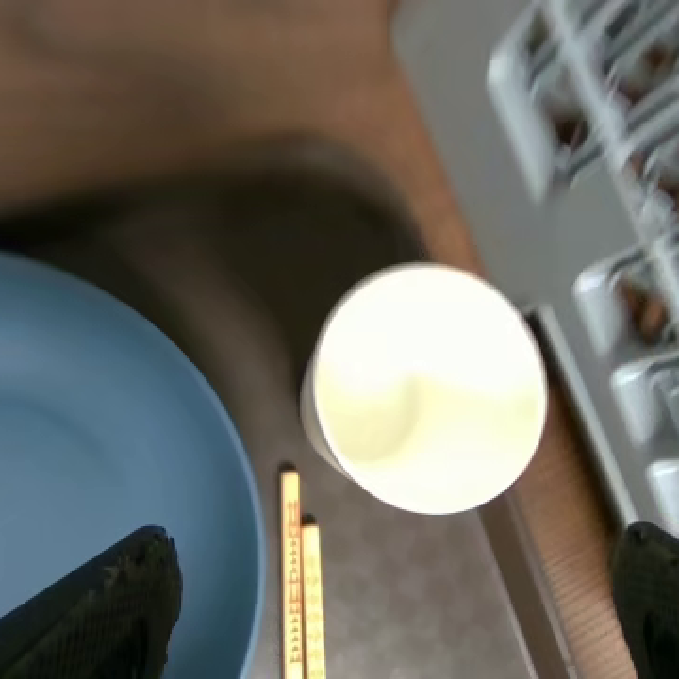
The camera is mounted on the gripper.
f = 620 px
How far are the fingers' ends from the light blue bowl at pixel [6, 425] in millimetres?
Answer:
~186 millimeters
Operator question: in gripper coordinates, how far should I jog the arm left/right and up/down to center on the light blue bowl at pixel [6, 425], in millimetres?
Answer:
left 138 millimeters and down 52 millimeters
